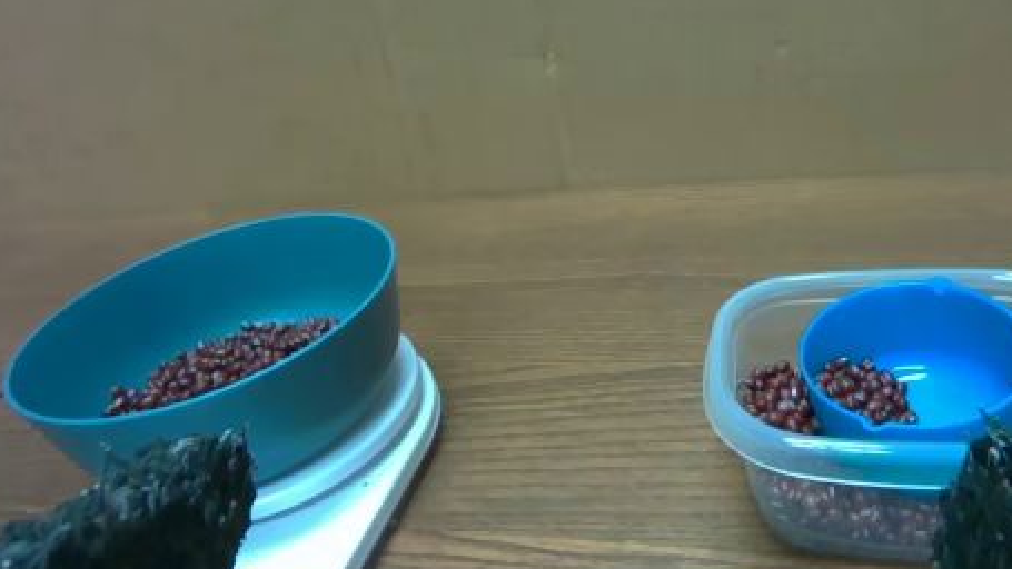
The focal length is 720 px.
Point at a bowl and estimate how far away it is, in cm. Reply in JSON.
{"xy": [294, 267], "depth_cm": 41.2}
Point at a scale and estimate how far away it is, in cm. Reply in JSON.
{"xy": [325, 510], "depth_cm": 31.5}
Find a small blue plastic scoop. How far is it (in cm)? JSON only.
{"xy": [937, 332], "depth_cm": 31.8}
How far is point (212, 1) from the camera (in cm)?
64.9
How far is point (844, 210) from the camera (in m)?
0.556
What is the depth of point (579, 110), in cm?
63.2
